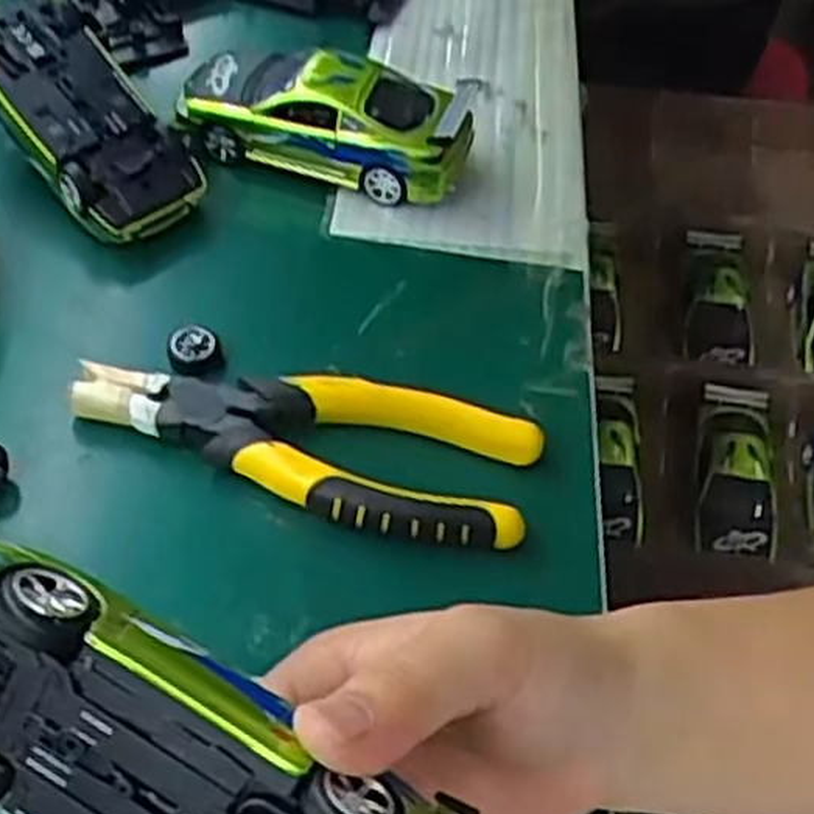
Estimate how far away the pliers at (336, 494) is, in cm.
38.3
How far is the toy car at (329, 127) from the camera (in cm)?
46.9
